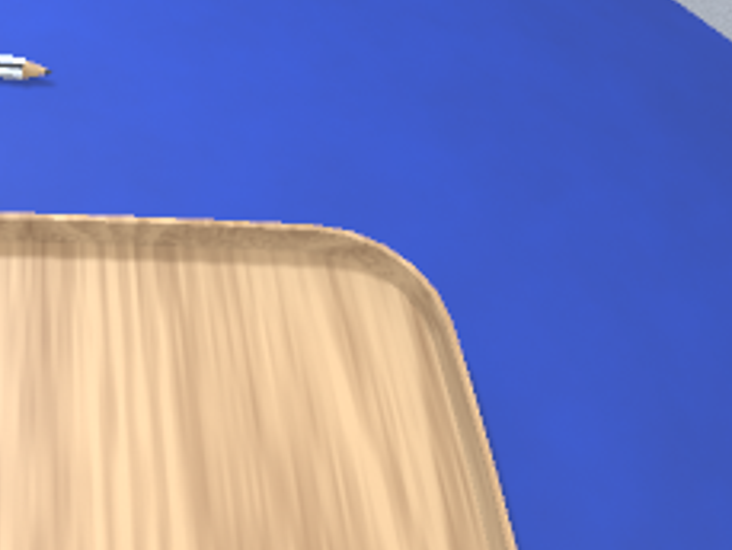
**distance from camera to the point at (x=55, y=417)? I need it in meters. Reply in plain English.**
Its depth is about 0.276 m.

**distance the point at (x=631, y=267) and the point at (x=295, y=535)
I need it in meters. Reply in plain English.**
The distance is about 0.204 m.

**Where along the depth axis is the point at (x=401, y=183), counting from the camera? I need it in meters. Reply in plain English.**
Looks like 0.398 m.

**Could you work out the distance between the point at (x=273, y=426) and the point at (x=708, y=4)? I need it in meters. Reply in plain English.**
I'd say 2.457 m.

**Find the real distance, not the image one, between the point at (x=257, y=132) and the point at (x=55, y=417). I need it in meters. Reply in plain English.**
Estimated: 0.162 m.

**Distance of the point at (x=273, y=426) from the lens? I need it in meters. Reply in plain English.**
I'd say 0.298 m.

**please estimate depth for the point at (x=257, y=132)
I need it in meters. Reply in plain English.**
Estimated at 0.394 m.

